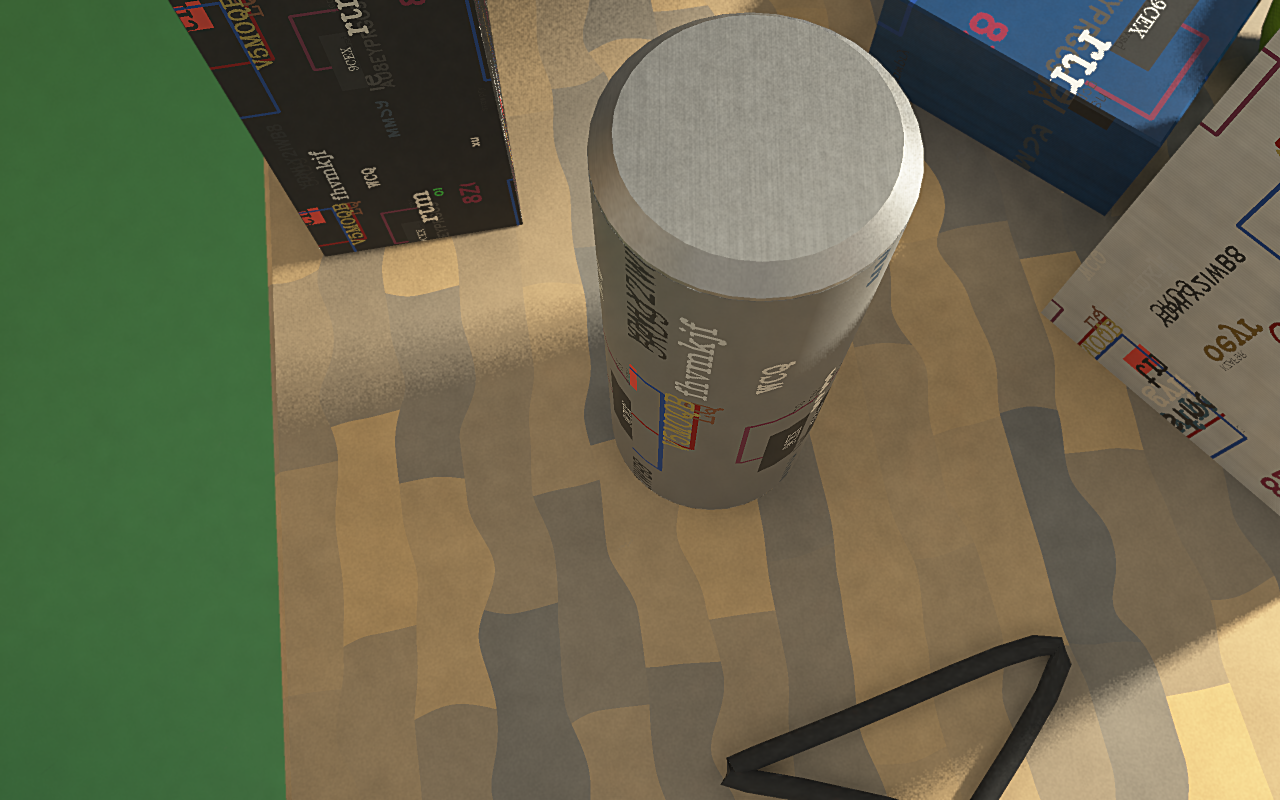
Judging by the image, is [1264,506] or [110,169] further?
[110,169]

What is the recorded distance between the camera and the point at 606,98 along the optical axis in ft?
0.53

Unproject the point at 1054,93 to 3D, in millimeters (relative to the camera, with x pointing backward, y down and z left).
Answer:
(-279, -84, -114)

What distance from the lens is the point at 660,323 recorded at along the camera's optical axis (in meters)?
0.17

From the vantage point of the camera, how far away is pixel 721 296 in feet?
0.50

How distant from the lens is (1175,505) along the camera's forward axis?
0.896 feet

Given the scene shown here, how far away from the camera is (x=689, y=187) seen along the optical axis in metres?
0.15

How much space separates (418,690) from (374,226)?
129mm

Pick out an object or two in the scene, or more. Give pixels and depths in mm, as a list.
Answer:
- can [740,241]: 150 mm

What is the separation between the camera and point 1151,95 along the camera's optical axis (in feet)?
0.90

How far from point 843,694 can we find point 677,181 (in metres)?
0.15

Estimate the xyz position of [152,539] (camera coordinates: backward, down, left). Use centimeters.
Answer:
(-121.5, 16.6, 58.2)

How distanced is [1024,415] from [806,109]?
15.6 centimetres

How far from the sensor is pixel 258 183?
54.61 inches

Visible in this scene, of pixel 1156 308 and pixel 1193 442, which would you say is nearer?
pixel 1156 308

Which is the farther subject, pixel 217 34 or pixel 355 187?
pixel 355 187

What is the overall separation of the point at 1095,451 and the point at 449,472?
0.580 feet

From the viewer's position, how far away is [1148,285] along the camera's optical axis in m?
0.25
